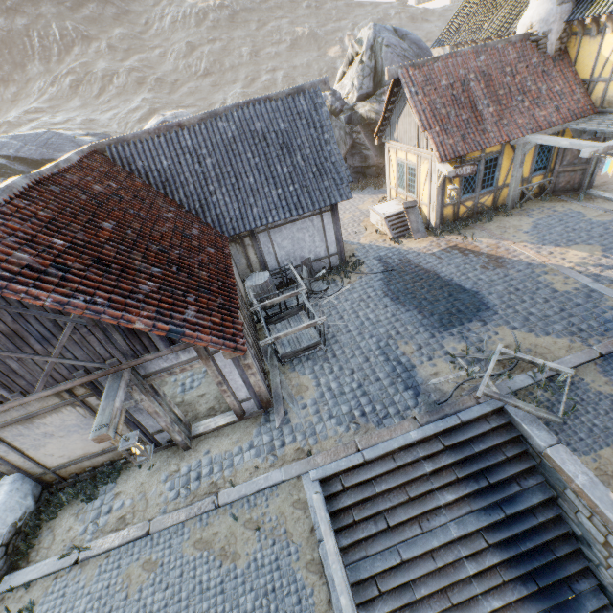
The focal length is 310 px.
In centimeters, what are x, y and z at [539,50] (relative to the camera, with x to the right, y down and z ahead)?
(891, -979, 1171)

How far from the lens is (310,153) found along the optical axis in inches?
391

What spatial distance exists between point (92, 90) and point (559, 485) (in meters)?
77.2

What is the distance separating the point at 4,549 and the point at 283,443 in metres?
5.90

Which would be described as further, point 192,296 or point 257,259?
point 257,259

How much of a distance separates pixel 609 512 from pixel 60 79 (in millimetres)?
85944

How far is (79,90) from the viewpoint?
181 ft

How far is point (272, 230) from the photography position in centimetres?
1083

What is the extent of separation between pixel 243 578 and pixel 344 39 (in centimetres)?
8177

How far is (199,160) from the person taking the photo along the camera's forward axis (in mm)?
9719

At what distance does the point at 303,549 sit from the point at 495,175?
14.1m

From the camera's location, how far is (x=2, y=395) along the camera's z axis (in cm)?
533

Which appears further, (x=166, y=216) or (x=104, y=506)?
(x=166, y=216)

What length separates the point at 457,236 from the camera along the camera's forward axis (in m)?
12.4

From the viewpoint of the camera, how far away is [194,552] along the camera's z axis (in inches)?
228

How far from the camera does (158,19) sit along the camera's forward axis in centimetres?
6988

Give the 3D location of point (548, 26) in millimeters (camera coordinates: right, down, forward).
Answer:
(8865, -10269, 11234)

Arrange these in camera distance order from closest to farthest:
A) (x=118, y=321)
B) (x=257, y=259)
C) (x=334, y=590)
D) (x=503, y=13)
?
(x=118, y=321)
(x=334, y=590)
(x=257, y=259)
(x=503, y=13)

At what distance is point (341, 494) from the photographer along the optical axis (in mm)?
6344

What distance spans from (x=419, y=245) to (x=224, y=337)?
9.80 meters

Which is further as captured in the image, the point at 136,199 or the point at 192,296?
the point at 136,199

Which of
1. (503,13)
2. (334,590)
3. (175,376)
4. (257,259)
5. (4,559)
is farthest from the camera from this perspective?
(503,13)

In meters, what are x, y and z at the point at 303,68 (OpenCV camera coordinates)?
(-0.60, -42.54, 54.78)
